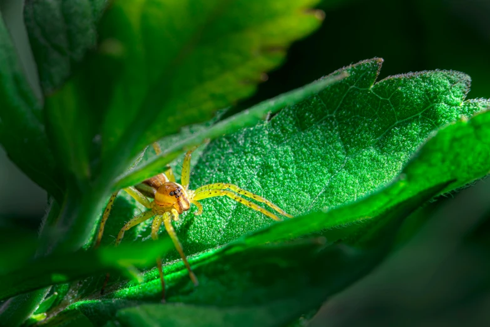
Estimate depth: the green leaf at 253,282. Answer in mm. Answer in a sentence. I'd estimate 87mm.
